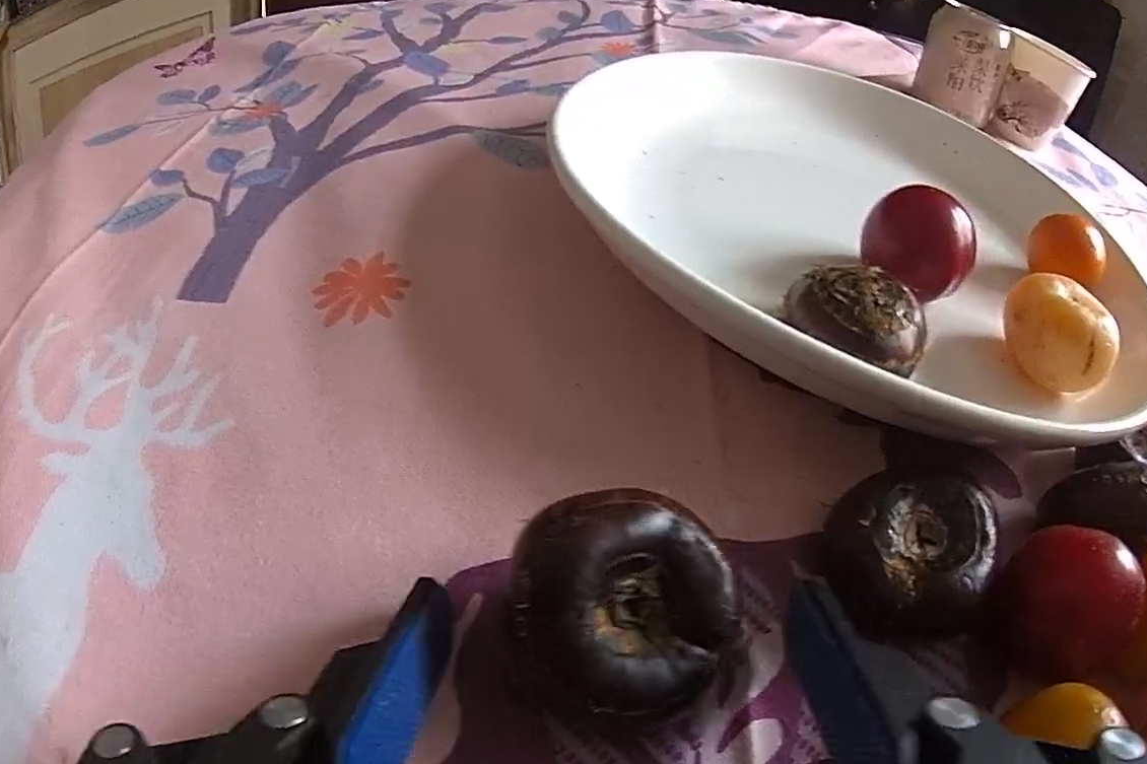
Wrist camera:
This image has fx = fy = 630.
I'd like to know the width of the dark fruit seen at (623, 607).

around 4.0 cm

Please tell me the depth of the cloth seen at (279, 341) as seen from the camera.

around 16.6 cm

